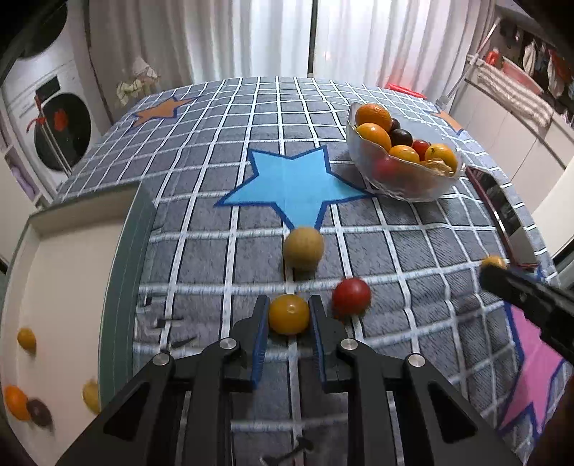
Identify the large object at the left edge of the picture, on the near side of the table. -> It is a white tray or box with a dark grey outside.
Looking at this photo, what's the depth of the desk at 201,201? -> It's 17.3 cm away.
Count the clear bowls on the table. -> One
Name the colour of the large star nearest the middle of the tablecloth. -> Light blue with a dark blue edge
